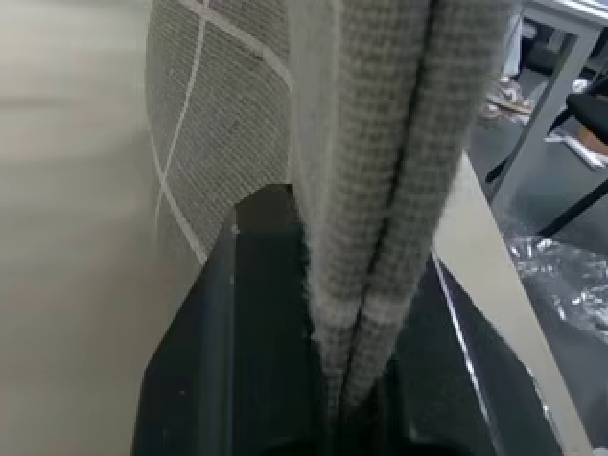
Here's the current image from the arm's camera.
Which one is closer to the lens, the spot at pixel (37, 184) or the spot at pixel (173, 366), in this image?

the spot at pixel (173, 366)

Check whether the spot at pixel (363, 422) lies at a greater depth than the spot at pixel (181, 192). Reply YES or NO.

NO

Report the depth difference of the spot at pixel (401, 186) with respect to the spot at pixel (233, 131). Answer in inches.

roughly -2.2 inches

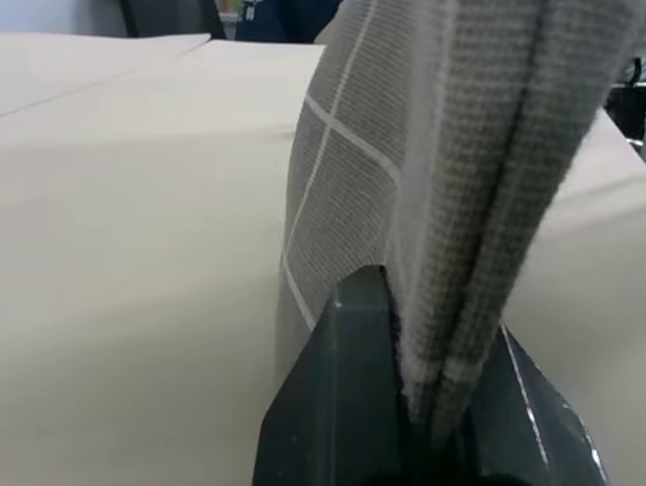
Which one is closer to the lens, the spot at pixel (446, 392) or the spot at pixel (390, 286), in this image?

the spot at pixel (446, 392)

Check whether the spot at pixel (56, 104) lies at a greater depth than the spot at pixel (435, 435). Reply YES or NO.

YES

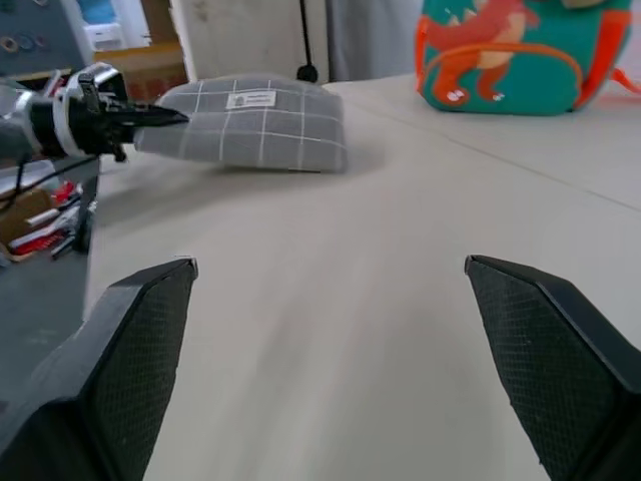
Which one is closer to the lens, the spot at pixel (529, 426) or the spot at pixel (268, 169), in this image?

the spot at pixel (529, 426)

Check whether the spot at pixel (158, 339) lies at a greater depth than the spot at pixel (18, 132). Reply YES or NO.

NO

